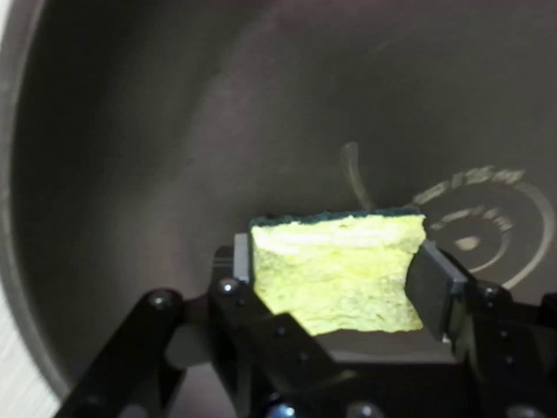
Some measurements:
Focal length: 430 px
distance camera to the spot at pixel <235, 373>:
0.114m.
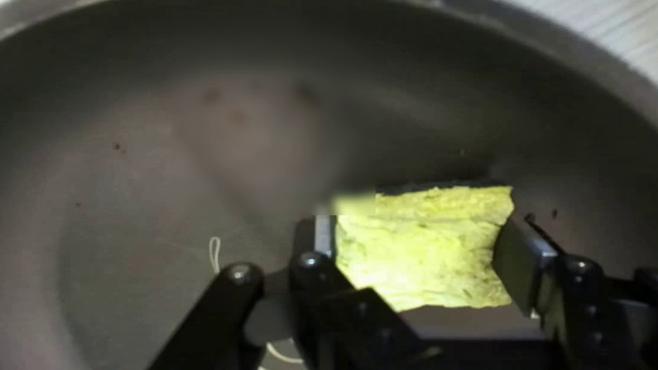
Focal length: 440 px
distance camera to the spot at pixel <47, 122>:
0.162m.
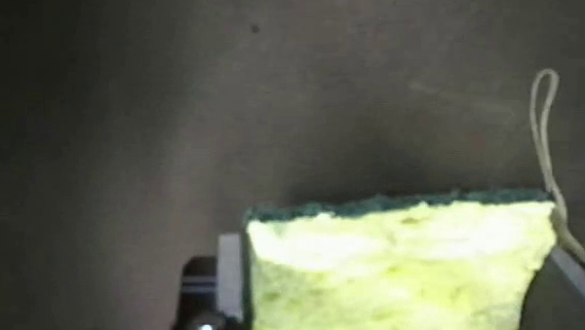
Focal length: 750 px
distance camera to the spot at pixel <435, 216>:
0.158m.
